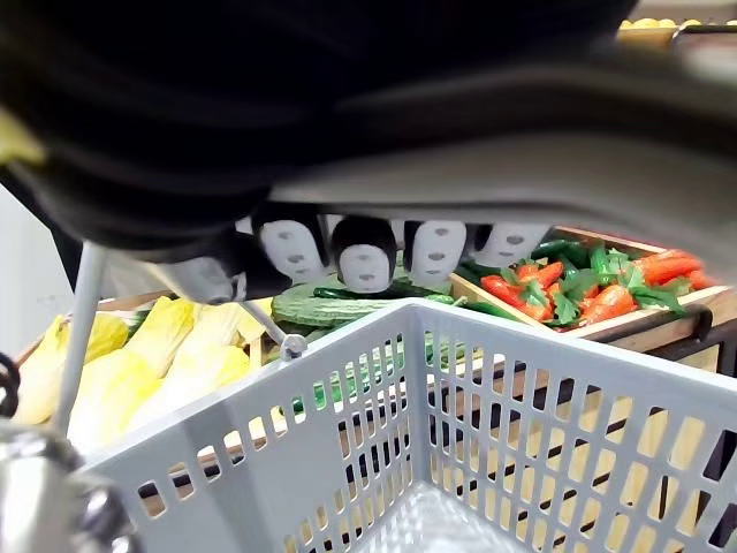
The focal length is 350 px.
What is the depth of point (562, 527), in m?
0.269
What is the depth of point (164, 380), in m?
0.511
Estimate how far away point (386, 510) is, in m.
0.305
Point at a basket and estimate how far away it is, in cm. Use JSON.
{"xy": [395, 466], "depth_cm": 30.8}
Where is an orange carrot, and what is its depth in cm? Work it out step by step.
Location: (615, 302)
Endpoints: (586, 309), (631, 295)
Span in the image = √((631 − 586)² + (309 − 295)²) = 47 px
Real span ≈ 7.7 cm
Depth = focal length × real span / span in the image = 350 × 7.7 / 47 = 57.3 cm
